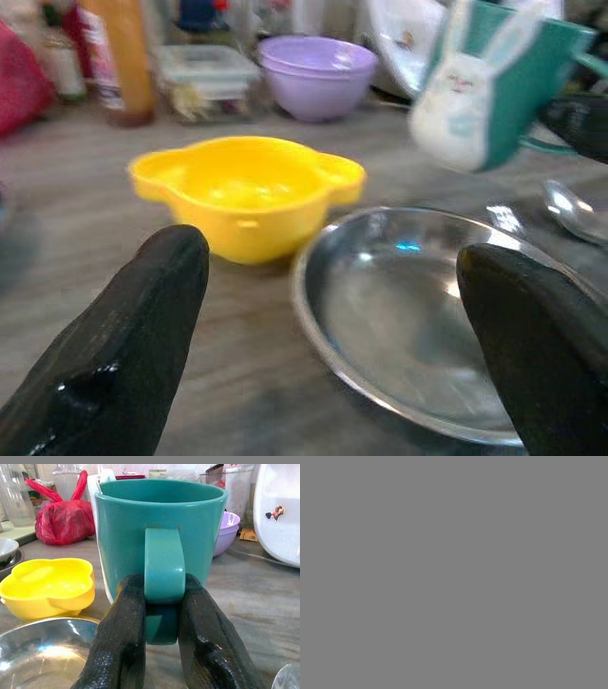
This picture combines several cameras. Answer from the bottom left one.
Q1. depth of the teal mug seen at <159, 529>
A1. 9.0 cm

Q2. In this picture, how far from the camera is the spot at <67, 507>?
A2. 49.4 cm

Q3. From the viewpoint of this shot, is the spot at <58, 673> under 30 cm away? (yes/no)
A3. yes

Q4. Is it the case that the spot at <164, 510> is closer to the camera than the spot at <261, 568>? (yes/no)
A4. yes

